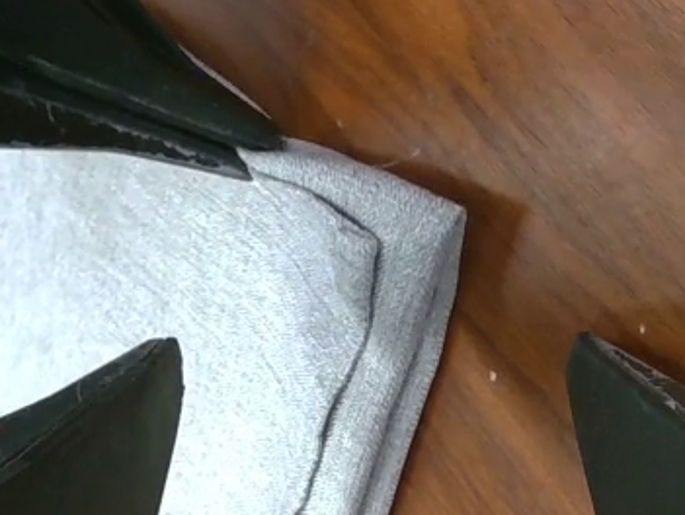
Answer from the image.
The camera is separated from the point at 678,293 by 13.4 cm.
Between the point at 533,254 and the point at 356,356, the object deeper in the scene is the point at 356,356.
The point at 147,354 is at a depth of 13.5 cm.
